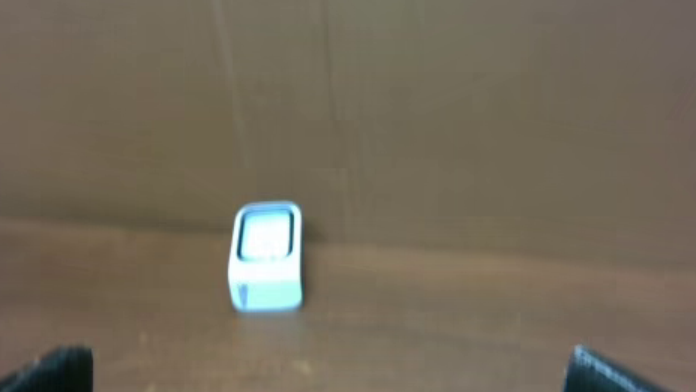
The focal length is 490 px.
Judging from the image, how far is the spot at pixel (x=69, y=370) from the spot at pixel (x=314, y=202)?
Options: 62.8 centimeters | 129.6 centimeters
-> 62.8 centimeters
For the spot at pixel (x=69, y=370) and the spot at pixel (x=675, y=224), which is farther from the camera?
Options: the spot at pixel (x=69, y=370) | the spot at pixel (x=675, y=224)
-> the spot at pixel (x=675, y=224)
I want to know how far the spot at pixel (x=597, y=202) is from the camera.
Options: 253.7 centimeters | 61.5 centimeters | 515.5 centimeters | 124.9 centimeters
-> 61.5 centimeters
distance from the spot at pixel (x=558, y=123) to the spot at pixel (x=365, y=304)?
Options: 31.5 centimeters | 11.0 centimeters | 18.6 centimeters | 53.3 centimeters
-> 31.5 centimeters
Quick one: the spot at pixel (x=239, y=123) or the spot at pixel (x=558, y=123), which is farther out from the camera?
Options: the spot at pixel (x=239, y=123) | the spot at pixel (x=558, y=123)
-> the spot at pixel (x=239, y=123)
Who's closer to the camera, the spot at pixel (x=365, y=304) or the spot at pixel (x=314, y=202)?
Options: the spot at pixel (x=365, y=304) | the spot at pixel (x=314, y=202)
-> the spot at pixel (x=365, y=304)
